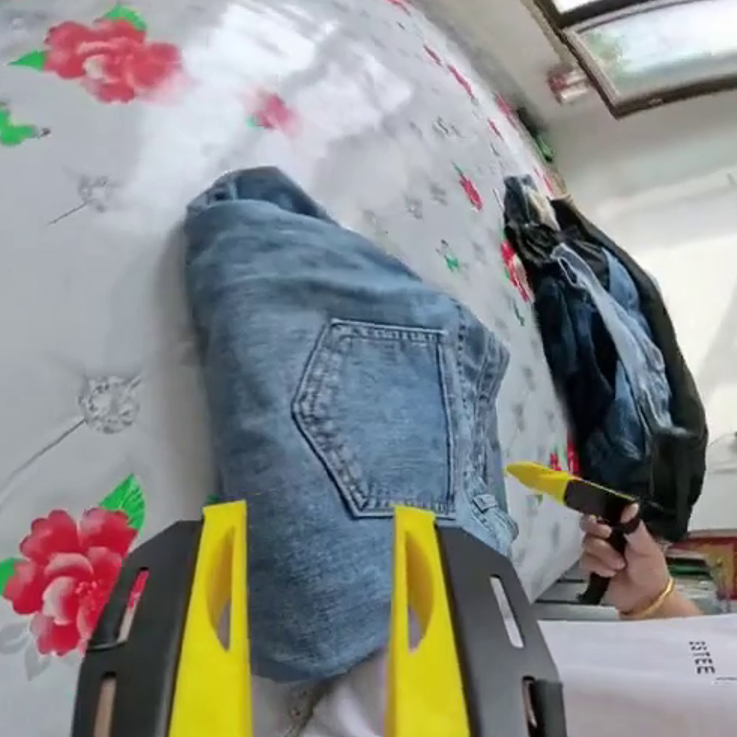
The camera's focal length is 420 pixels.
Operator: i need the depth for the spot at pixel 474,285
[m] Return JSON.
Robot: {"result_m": 0.769}
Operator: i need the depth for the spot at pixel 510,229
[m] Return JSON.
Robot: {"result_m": 1.055}
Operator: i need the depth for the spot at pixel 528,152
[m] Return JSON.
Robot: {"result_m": 1.945}
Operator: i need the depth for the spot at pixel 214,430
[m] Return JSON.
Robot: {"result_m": 0.293}
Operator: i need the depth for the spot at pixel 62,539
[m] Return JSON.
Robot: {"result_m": 0.192}
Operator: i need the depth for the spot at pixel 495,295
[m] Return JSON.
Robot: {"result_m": 0.836}
